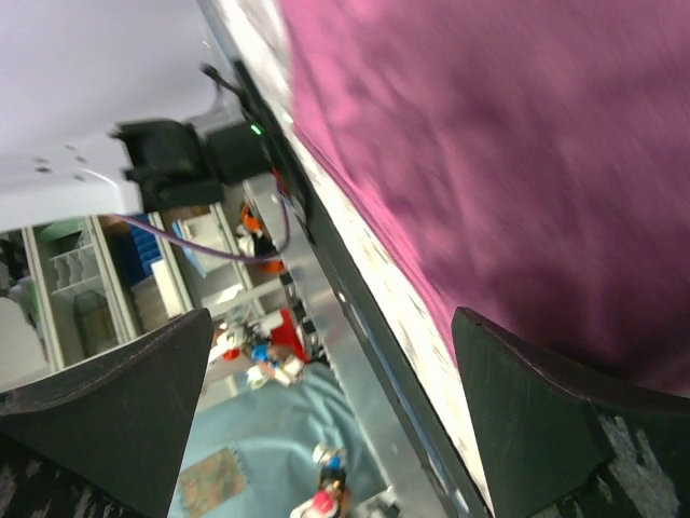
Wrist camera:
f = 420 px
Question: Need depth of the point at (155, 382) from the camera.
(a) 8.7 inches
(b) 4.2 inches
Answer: (b)

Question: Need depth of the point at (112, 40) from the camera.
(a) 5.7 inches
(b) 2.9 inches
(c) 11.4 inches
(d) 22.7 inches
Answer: (d)

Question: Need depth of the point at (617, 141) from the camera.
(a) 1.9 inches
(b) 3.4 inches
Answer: (b)

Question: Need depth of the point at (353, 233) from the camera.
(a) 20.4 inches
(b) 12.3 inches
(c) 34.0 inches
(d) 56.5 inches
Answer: (b)

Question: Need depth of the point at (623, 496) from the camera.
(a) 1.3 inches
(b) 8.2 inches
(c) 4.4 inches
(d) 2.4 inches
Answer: (d)

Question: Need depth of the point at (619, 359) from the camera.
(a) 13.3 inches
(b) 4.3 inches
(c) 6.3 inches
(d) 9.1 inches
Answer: (b)

